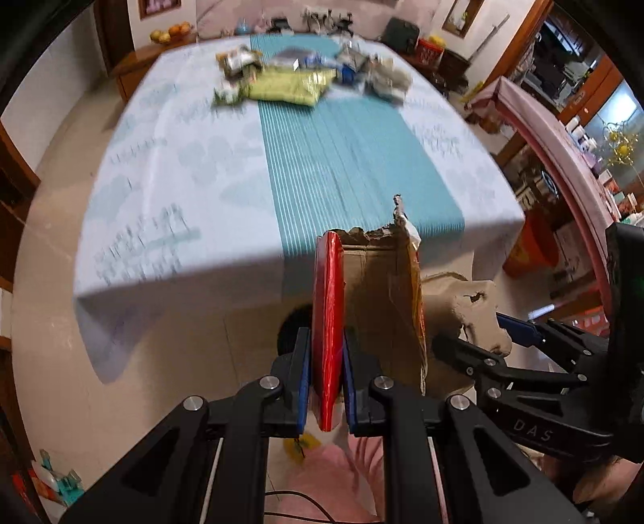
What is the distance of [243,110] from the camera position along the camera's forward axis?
292 mm

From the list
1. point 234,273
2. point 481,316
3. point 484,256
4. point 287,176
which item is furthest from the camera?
point 484,256

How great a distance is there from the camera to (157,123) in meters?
0.264

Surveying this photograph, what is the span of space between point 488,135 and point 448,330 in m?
2.629

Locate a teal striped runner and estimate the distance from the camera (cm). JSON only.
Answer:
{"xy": [346, 161], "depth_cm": 28.1}

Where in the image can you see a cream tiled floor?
[52,323]

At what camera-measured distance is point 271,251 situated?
8.90 inches

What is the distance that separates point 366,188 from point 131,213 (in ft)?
0.899

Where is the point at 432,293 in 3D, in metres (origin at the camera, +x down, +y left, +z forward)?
(0.015, -0.081, 0.165)

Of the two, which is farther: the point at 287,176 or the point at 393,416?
the point at 287,176

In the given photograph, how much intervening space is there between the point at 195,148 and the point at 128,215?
4.66 inches

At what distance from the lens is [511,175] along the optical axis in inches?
44.04

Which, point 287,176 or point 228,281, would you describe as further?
point 287,176

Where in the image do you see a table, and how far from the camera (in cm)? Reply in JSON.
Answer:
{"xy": [169, 194], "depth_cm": 22.8}

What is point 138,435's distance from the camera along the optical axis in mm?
595

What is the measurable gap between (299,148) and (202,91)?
238mm

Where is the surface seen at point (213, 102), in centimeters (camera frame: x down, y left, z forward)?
(-26.6, 16.7, 29.2)

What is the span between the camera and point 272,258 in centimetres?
22.8

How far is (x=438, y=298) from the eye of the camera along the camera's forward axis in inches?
6.03

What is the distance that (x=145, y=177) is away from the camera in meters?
0.230
